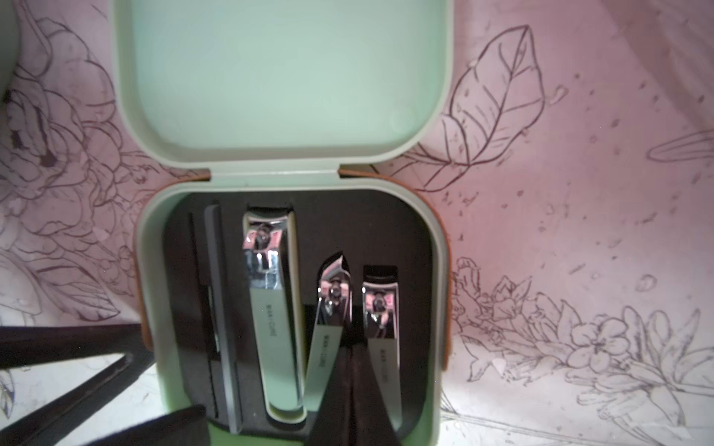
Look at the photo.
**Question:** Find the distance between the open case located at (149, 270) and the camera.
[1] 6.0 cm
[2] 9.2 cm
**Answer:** [2]

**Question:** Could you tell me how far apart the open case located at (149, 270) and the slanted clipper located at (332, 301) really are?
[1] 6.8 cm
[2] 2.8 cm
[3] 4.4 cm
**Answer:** [1]

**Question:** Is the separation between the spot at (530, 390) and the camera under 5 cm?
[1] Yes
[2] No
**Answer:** [2]

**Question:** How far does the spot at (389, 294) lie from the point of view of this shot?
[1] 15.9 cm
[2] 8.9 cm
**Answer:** [2]

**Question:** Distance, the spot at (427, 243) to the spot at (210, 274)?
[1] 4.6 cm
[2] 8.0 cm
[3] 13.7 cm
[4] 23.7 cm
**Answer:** [2]

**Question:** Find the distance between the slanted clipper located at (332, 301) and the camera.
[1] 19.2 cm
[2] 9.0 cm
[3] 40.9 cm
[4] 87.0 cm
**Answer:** [2]

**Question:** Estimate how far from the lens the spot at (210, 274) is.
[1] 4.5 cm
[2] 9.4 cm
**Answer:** [2]

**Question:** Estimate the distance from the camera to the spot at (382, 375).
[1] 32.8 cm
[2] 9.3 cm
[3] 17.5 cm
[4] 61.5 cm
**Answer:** [2]

